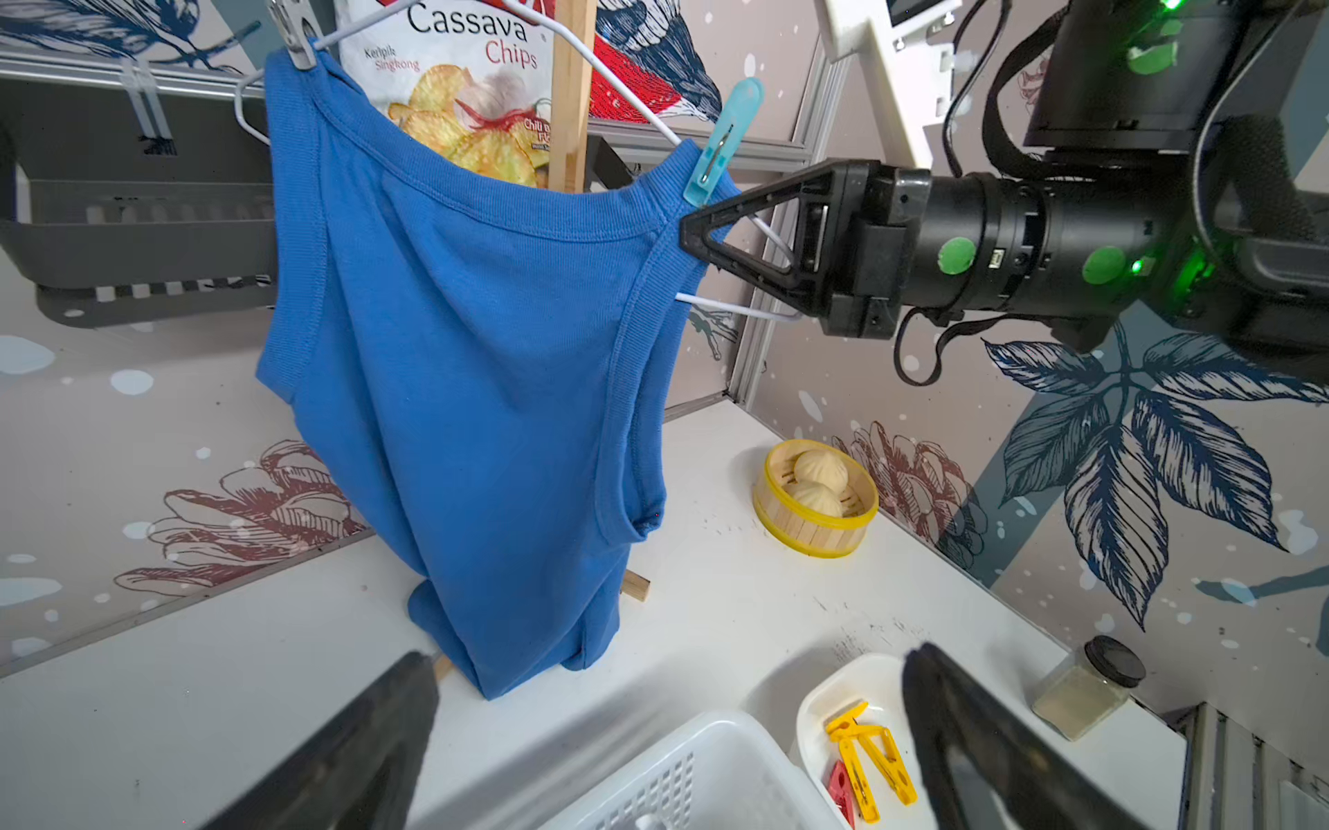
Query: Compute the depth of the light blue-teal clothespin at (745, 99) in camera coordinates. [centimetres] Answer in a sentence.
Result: The distance from the camera to the light blue-teal clothespin at (745, 99) is 22 cm.
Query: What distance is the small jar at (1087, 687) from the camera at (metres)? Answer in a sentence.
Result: The camera sees the small jar at (1087, 687) at a depth of 0.46 m.
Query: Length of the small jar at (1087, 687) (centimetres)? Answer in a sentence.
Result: Lengthwise, the small jar at (1087, 687) comes in at around 11 cm.
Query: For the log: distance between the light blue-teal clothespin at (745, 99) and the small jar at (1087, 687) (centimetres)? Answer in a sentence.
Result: A string stretched from the light blue-teal clothespin at (745, 99) to the small jar at (1087, 687) would measure 60 cm.
